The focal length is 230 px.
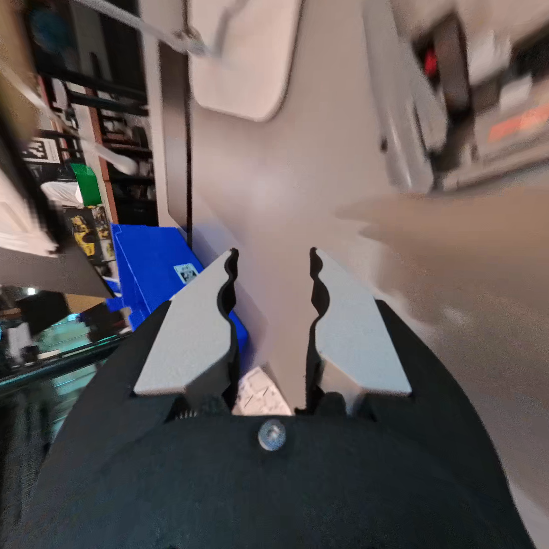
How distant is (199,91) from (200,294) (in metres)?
0.284

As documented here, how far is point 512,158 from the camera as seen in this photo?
8.9 cm

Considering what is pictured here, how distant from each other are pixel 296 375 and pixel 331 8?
29.9 centimetres

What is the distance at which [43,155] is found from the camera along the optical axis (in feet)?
6.121

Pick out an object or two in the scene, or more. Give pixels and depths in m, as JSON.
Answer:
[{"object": "printed sheet", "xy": [258, 395], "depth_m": 0.328}]

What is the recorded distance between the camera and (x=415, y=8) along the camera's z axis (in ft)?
0.368

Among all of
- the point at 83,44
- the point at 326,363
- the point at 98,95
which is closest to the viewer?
the point at 326,363

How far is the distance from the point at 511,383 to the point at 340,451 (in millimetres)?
132

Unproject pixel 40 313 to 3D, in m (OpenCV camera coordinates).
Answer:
(-1.532, 0.257, 1.508)

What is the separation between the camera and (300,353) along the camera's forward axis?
0.242 metres

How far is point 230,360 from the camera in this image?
2.77 inches

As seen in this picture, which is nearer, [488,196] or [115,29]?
[488,196]

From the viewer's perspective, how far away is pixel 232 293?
10.7cm

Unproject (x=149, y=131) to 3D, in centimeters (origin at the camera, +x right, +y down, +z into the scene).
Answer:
(-132.5, -151.6, 244.1)

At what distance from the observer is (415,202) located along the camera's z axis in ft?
0.435

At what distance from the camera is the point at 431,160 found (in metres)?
0.112

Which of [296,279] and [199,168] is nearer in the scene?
[296,279]

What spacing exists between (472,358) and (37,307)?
7.018 feet
